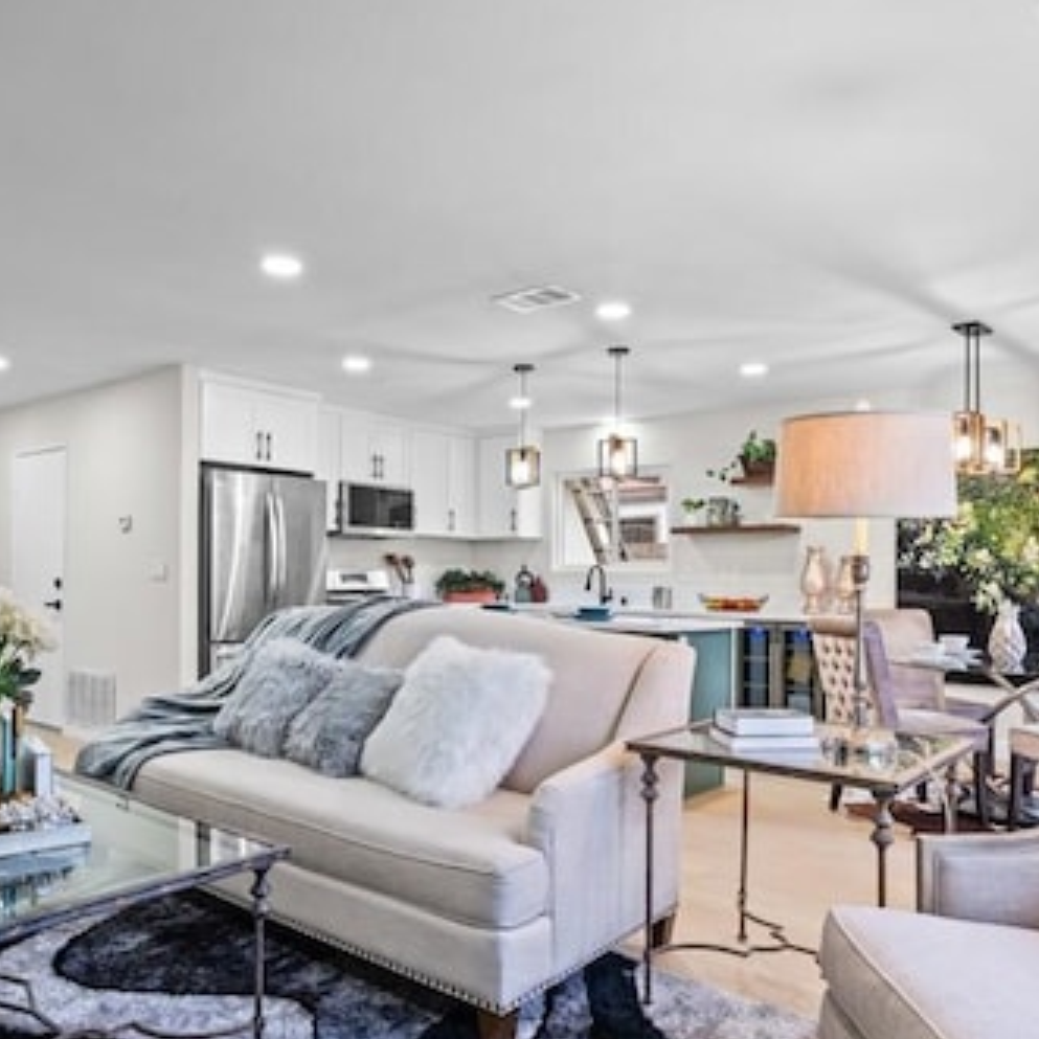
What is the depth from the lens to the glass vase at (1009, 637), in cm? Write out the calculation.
Edges: (1012, 602), (1002, 675)
Actual span across the line of sight: about 34.0 cm
Span in the image = sqrt((1012 - 1002)^2 + (675 - 602)^2) = 74 px
Focal length: about 920 px
Depth = focal length * actual span / span in the image = 920 * 34.0 / 74 = 422.7 cm
